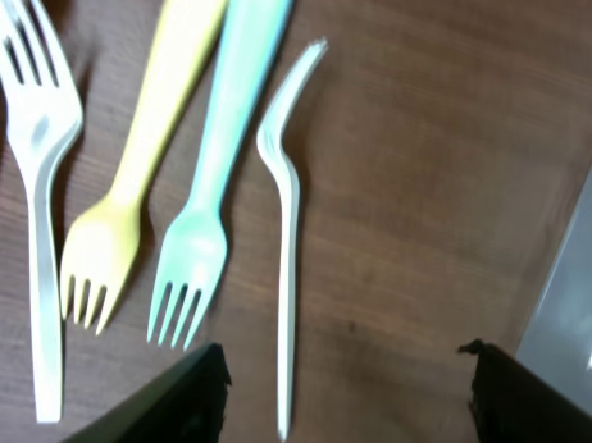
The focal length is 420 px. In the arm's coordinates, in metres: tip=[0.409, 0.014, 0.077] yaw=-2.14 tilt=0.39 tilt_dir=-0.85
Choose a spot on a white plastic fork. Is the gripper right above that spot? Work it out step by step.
White plastic fork: at (286, 242)
Where the gripper would land: (328, 275)
Error right in the image ≈ -0.018 m
Error up in the image ≈ 0.016 m
Image right, in the arm's axes = (cos(yaw), sin(yaw)) = (cos(-2.14), sin(-2.14)) = (-0.539, -0.842)
Image up, in the arm's axes = (-sin(yaw), cos(yaw)) = (0.842, -0.539)
Move = error right × image right + error up × image up = -0.018 × (-0.539, -0.842) + 0.016 × (0.842, -0.539) = (0.023, 0.007) m
Target = tip + move = (0.409, 0.014) + (0.023, 0.007) = (0.432, 0.021) m
Distance to move = √(0.023² + 0.007²) = 0.024 m
Lined up (within 0.02 m)? 0.024 ≥ 0.02, so no
